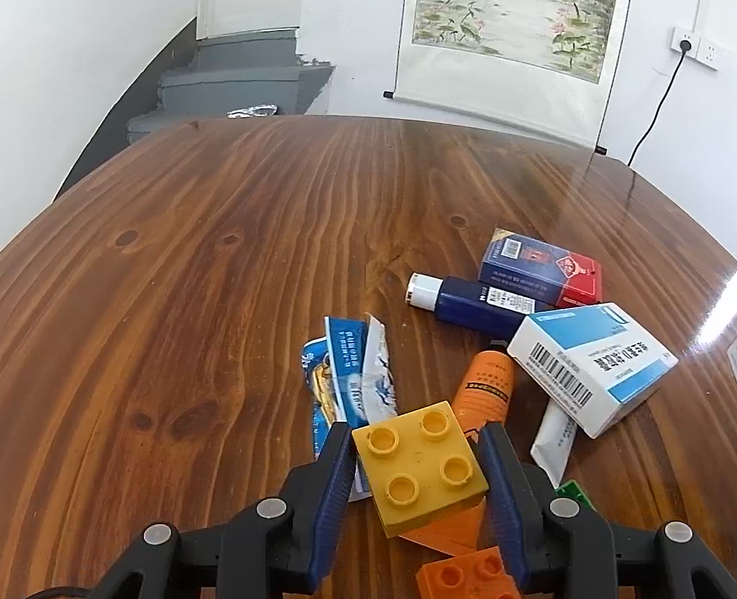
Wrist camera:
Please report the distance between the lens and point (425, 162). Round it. 48 centimetres
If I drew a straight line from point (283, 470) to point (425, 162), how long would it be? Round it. 42 centimetres
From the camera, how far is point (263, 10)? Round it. 141 centimetres
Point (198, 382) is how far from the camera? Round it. 19 centimetres
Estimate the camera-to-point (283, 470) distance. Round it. 16 centimetres
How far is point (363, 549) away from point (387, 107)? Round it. 145 centimetres
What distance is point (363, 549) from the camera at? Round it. 13 centimetres
